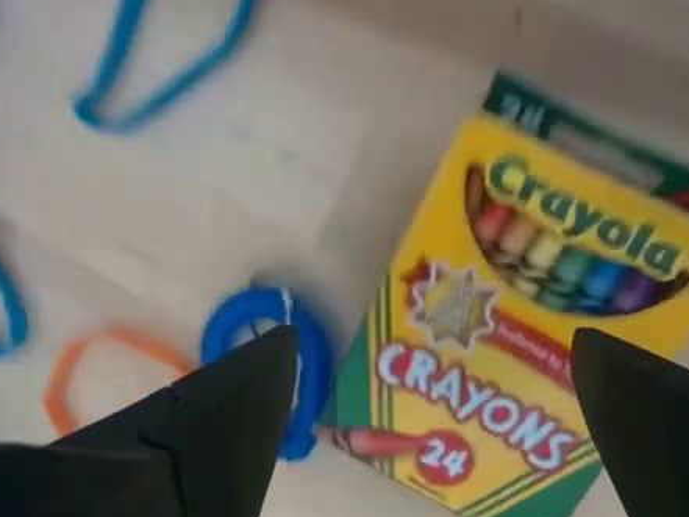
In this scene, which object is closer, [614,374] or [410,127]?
[614,374]

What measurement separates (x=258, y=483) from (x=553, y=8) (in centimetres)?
13.3

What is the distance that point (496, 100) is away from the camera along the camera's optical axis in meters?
0.134

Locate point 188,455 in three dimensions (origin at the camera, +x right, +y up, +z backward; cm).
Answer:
(-1.9, -2.4, -6.4)

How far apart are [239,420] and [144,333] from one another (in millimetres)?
120

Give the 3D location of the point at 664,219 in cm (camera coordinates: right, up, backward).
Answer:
(7.5, 0.9, -11.1)

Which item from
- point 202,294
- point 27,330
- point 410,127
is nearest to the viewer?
point 410,127

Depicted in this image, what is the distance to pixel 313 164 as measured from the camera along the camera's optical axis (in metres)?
0.156

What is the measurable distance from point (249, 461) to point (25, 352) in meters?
0.159

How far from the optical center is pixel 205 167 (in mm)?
167

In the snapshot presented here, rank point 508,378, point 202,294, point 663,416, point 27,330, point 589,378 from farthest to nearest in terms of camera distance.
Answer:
point 27,330 > point 202,294 > point 508,378 > point 589,378 > point 663,416

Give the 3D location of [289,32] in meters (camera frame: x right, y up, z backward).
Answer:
(-0.016, 0.067, -0.152)

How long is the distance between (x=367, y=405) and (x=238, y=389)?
6.7 cm

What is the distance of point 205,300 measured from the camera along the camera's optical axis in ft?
0.576

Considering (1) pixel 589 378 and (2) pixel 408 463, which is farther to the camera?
(2) pixel 408 463

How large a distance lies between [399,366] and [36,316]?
14.2 cm

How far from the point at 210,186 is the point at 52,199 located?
61mm

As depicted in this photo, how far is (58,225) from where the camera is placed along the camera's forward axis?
0.615 feet

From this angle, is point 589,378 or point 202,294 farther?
point 202,294

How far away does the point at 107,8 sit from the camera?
167 millimetres

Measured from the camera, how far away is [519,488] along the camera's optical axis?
13.0 cm

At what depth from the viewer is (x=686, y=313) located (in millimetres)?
112

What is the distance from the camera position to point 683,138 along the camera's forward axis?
125 mm
